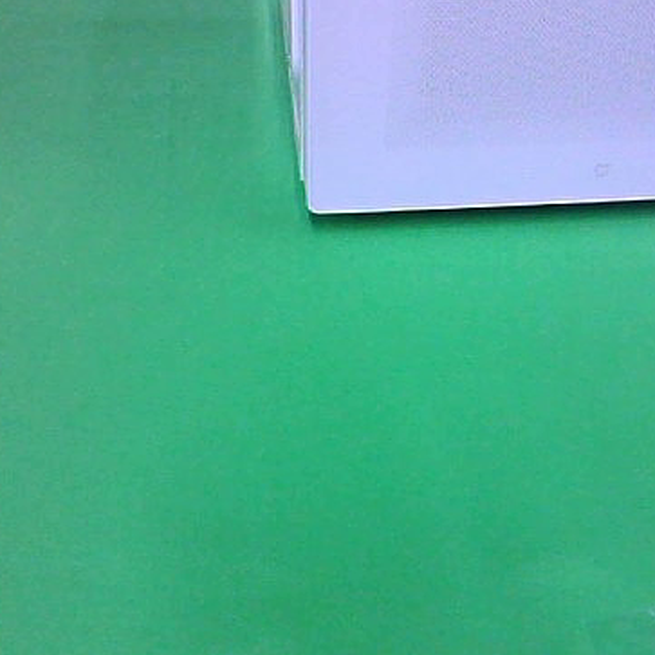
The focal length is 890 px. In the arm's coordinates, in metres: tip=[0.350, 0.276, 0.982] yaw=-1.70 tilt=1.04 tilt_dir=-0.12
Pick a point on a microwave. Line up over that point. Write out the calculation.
Microwave: pixel (601, 71)
Where the gripper would land: below the picture
Offset right in the picture: about 0.146 m
Offset up in the picture: about 0.379 m
Picture right, in the arm's axes = (cos(yaw), sin(yaw)) = (cos(-1.70), sin(-1.70)) = (-0.129, -0.992)
Picture up, in the arm's axes = (-sin(yaw), cos(yaw)) = (0.992, -0.129)
Move = offset right * picture right + offset up * picture up = 0.146 * (-0.129, -0.992) + 0.379 * (0.992, -0.129) = (0.357, -0.194) m
Target = tip + move = (0.350, 0.276) + (0.357, -0.194) = (0.707, 0.082) m
Length of the move = sqrt(0.357^2 + (-0.194)^2) = 0.406 m
Lined up before the move (within 0.02 m)? 0.406 >= 0.02, so no
